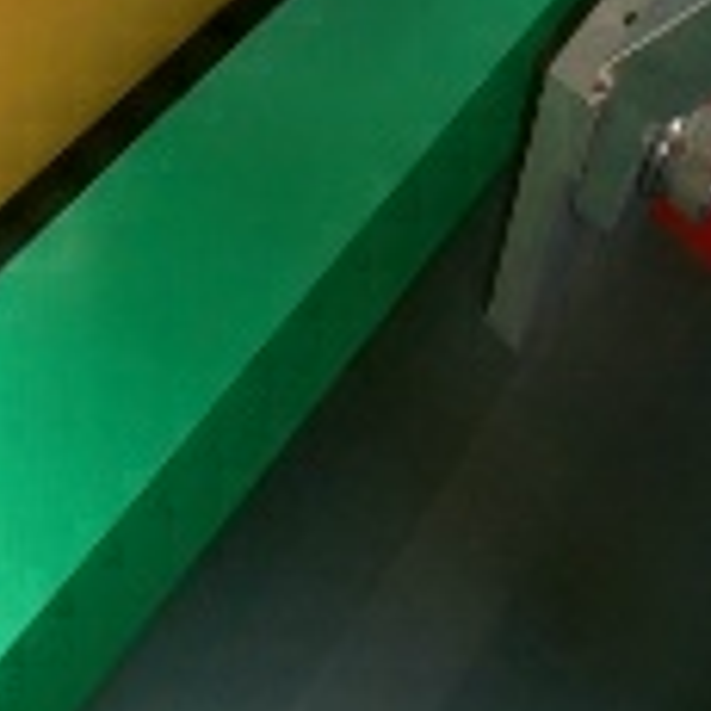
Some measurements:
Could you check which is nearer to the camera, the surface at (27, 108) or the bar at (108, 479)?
The bar at (108, 479)
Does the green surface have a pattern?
No, it looks plain and smooth, with no clear pattern.
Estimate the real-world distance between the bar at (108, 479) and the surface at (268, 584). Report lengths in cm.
4.5 cm
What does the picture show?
A blurry close-up shows a long block-like shape running diagonally beside a dark surface, with a grey angled bracket-like part at the upper right.
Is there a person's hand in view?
No, none is visible.
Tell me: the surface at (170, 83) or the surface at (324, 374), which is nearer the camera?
The surface at (324, 374)
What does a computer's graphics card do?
It processes and produces the images shown on the screen.
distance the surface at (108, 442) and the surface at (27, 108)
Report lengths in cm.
7.2 cm
